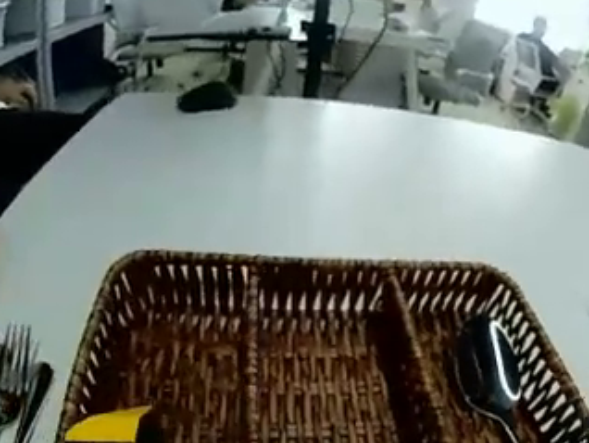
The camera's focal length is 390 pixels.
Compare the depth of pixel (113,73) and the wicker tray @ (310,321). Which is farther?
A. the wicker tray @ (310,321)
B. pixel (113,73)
B
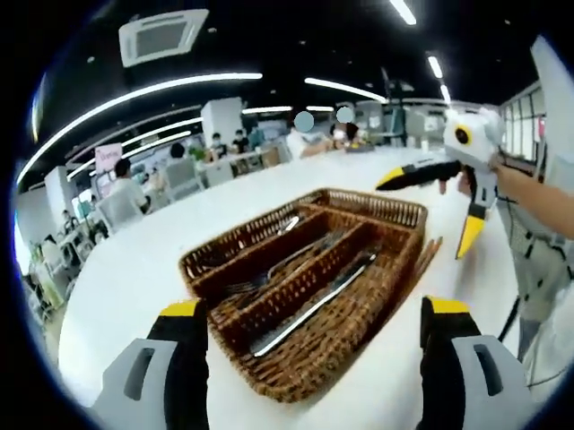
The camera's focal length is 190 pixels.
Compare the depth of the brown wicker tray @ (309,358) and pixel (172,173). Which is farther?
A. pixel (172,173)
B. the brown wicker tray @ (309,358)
A
